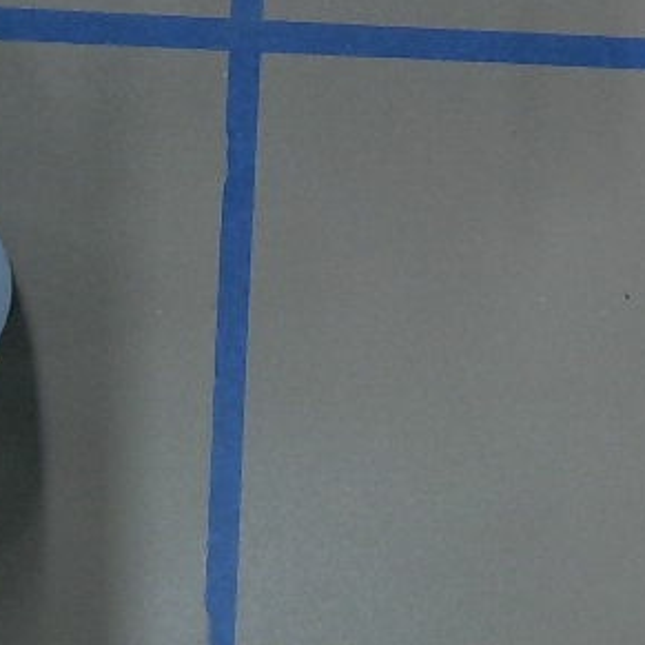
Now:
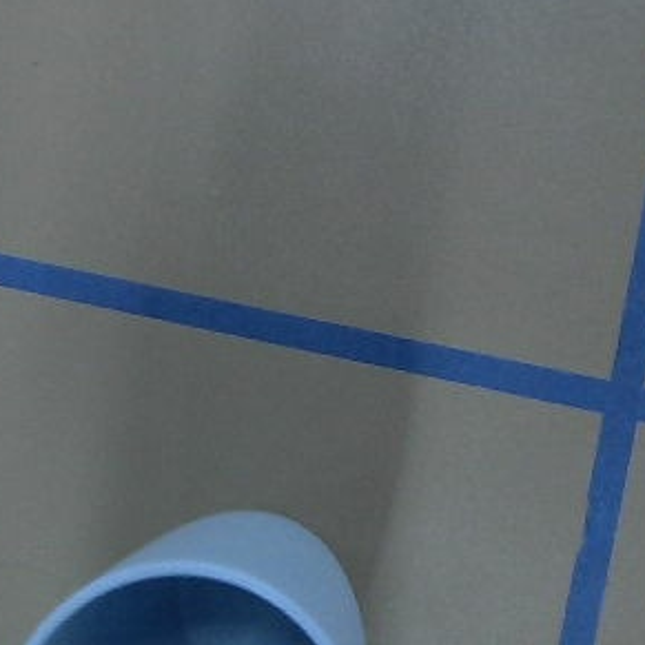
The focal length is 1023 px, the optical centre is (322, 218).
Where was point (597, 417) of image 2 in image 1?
[224, 55]
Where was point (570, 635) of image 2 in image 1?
[230, 259]
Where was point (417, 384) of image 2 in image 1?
[51, 51]
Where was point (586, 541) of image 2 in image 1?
[231, 171]
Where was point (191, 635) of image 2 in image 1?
out of view
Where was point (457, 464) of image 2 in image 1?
[101, 120]
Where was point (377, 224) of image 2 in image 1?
out of view
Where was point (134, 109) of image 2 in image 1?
out of view
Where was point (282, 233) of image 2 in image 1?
out of view
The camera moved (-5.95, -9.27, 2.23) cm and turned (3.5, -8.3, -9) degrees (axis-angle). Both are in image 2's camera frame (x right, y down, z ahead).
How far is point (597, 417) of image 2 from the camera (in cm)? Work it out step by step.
Same point in image 1: (224, 55)
Lens distortion: small
Without the rotation = (224, 55) rotated by (-3.5, 8.3, 9) degrees = (394, 117)
Disparity in y = 117 - 417 = -300 px
Pixels from centre = 117 - 218 = -101 px
Depth = (focal length * move down - pixels from centre * move ahead) / disparity = (1023 * (-9.27) - (-101) * 2.23) / (-300) = (-9483.21 - (-225.23)) / (-300) = -9257.98 / (-300) = 30.9 cm
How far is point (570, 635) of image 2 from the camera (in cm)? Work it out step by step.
Same point in image 1: (230, 259)
Lens distortion: small
Without the rotation = (230, 259) rotated by (-3.5, 8.3, 9) degrees = (368, 318)
Disparity in y = 318 - 635 = -317 px
Pixels from centre = 318 - 218 = 100 px
Depth = (focal length * move down - pixels from centre * move ahead) / disparity = (1023 * (-9.27) - 100 * 2.23) / (-317) = (-9483.21 - 223) / (-317) = -9706.21 / (-317) = 30.6 cm
